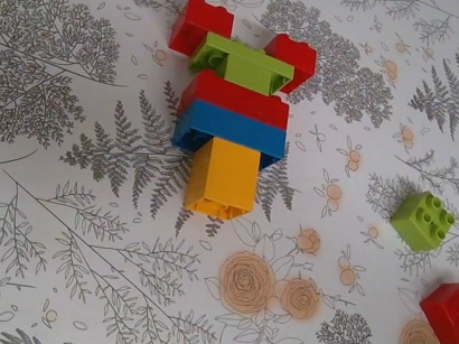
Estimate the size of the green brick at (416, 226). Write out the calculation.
Physical span ~ 3.9 cm
Endpoints: (403, 240), (441, 202)
Apparent span = sqrt((441 - 403)**2 + (240 - 202)**2) = 54 px
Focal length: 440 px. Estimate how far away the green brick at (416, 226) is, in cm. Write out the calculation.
Depth = focal length * physical span / apparent span = 440 * 3.9 / 54 = 31.8 cm
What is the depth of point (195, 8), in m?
0.27
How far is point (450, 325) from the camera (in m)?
0.30
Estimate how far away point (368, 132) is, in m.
0.34
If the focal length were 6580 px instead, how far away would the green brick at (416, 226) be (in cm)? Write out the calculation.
Depth = focal length * physical span / apparent span = 6580 * 3.9 / 54 = 475.2 cm
